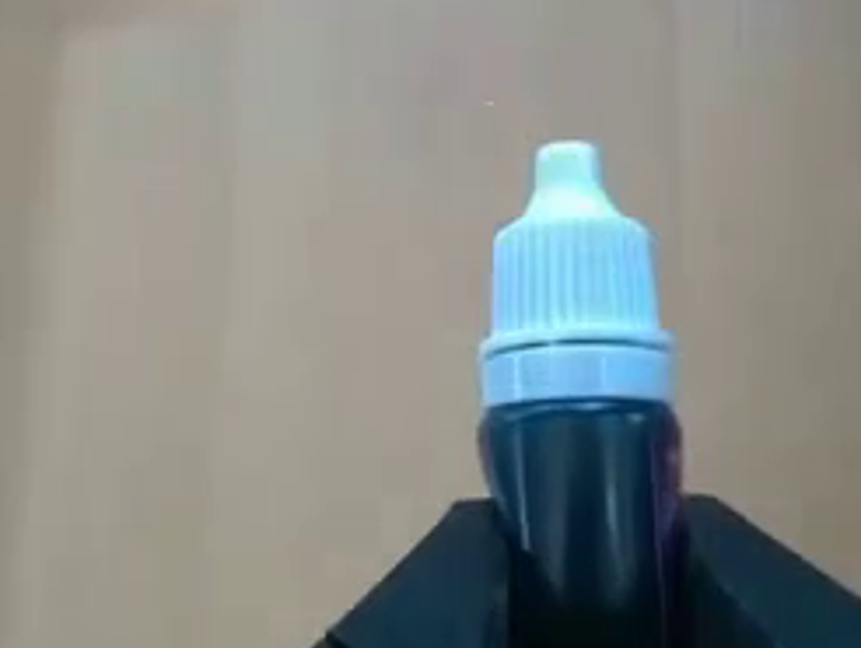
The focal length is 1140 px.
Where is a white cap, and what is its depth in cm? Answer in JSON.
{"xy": [572, 345], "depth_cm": 9.6}
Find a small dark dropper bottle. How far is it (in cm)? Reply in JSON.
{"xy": [582, 429], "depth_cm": 9.3}
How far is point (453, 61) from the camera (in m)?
0.225
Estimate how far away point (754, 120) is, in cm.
20.1
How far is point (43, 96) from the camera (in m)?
0.257
